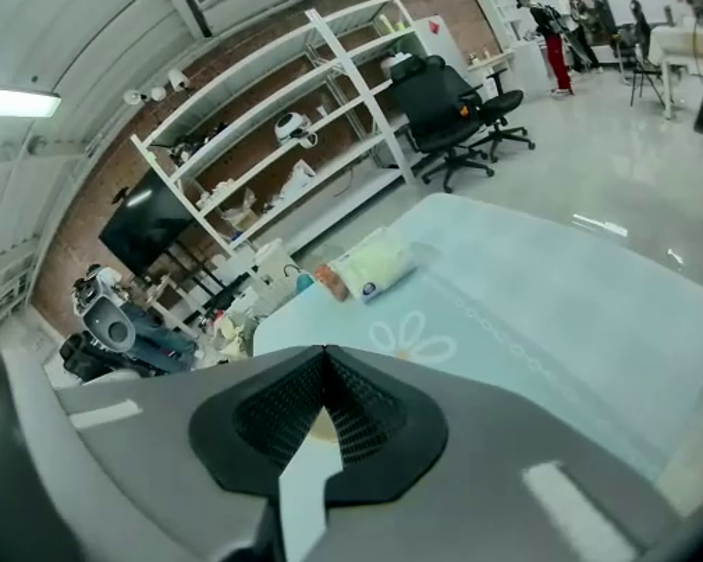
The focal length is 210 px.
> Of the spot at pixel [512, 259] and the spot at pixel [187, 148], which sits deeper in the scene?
spot at pixel [187, 148]
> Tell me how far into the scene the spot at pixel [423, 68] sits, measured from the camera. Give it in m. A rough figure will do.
1.3
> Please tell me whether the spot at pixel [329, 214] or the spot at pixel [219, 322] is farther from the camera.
spot at pixel [329, 214]
